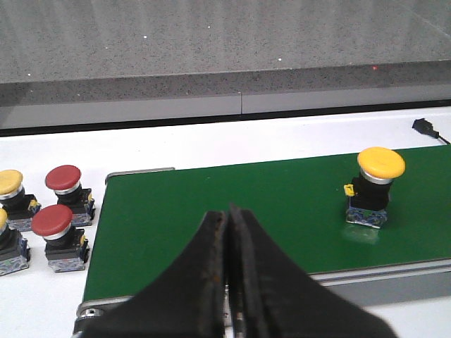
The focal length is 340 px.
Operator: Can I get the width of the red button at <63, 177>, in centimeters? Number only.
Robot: 3.6
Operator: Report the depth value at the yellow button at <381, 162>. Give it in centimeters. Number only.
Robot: 30.9
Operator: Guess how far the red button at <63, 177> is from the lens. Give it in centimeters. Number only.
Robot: 38.7
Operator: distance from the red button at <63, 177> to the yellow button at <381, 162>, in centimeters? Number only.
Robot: 32.9
